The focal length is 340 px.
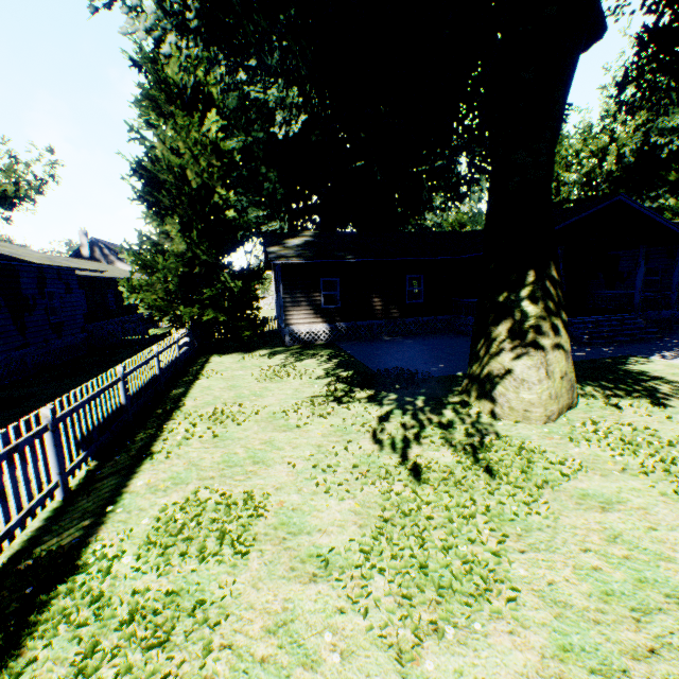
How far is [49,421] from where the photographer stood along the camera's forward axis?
5184 mm

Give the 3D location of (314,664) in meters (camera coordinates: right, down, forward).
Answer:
(-0.21, 2.76, 2.88)

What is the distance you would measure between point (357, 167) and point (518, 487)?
45946mm

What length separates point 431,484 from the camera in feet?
17.4

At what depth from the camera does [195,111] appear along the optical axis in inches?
583

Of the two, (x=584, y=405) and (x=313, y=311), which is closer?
(x=584, y=405)

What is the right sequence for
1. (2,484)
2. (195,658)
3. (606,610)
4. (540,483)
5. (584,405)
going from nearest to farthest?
(195,658), (606,610), (2,484), (540,483), (584,405)

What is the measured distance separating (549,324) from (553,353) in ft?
2.28

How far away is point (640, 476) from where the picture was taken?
5316mm

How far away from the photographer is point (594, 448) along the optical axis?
6258 millimetres

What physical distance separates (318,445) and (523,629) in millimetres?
4326

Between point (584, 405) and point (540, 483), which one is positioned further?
point (584, 405)

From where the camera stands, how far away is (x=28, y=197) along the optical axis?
39.3 metres

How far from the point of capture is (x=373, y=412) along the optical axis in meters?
8.46

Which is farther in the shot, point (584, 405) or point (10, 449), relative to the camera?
point (584, 405)

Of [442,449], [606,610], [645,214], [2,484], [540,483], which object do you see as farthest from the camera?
[645,214]

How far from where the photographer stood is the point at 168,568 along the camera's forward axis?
3953 mm

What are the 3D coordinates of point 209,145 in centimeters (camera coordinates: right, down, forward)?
(-546, -814, 1427)

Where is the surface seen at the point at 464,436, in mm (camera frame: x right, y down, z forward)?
(2520, 1962, 6863)

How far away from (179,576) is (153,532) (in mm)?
943

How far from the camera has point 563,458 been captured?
19.4 feet

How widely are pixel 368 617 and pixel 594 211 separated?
759 inches

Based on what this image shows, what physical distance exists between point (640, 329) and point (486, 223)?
15.2m
